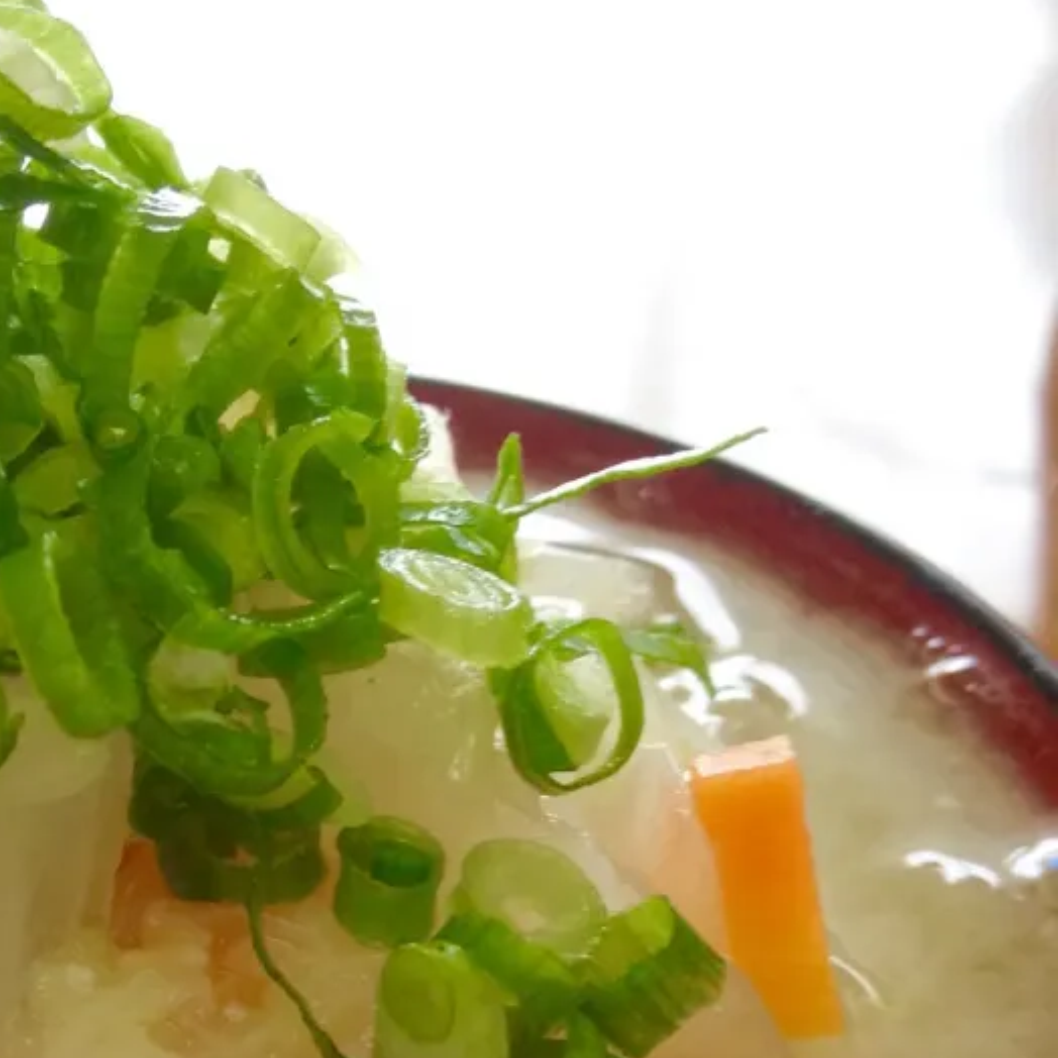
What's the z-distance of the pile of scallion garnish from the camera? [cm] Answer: approx. 17.7 cm
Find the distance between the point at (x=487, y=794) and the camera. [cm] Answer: approx. 18.7 cm
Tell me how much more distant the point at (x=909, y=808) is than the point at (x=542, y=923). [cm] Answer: approx. 3.4 cm
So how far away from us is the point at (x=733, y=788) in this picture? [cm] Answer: approx. 19.5 cm
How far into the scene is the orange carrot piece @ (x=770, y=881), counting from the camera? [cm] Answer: approx. 19.3 cm
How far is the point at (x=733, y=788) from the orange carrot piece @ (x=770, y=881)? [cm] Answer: approx. 0.6 cm
